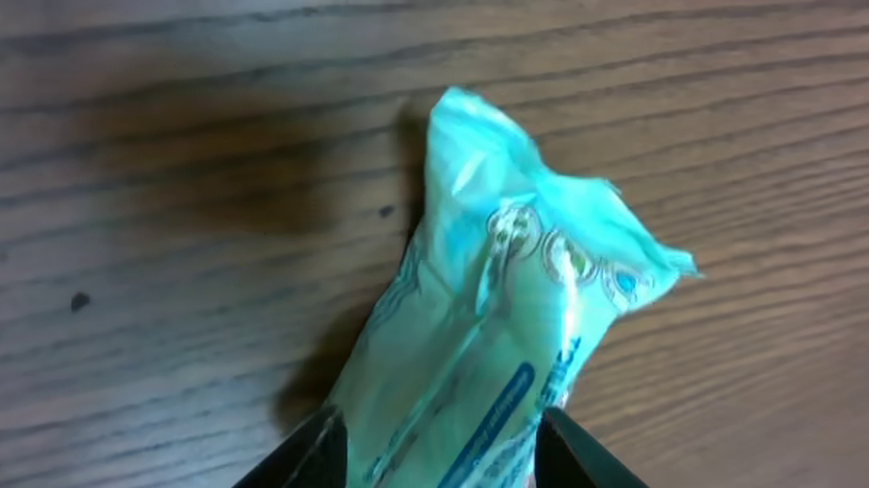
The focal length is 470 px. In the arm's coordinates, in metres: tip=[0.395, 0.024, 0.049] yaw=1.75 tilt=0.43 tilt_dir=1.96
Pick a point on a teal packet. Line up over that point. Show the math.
Teal packet: pixel (486, 320)
Going straight down, the gripper lands at: (382, 345)
Offset right in the image ≈ 0.019 m
Offset up in the image ≈ 0.015 m
Image right, in the arm's axes = (cos(yaw), sin(yaw)) = (cos(1.75), sin(1.75)) = (-0.178, 0.984)
Image up, in the arm's axes = (-sin(yaw), cos(yaw)) = (-0.984, -0.178)
Move = offset right × image right + offset up × image up = 0.019 × (-0.178, 0.984) + 0.015 × (-0.984, -0.178) = (-0.018, 0.016) m
New position = tip + move = (0.395, 0.024) + (-0.018, 0.016) = (0.377, 0.040) m
Distance to move = √((-0.018)² + 0.016²) = 0.024 m
Lined up before the move (within 0.02 m)? 0.024 ≥ 0.02, so no
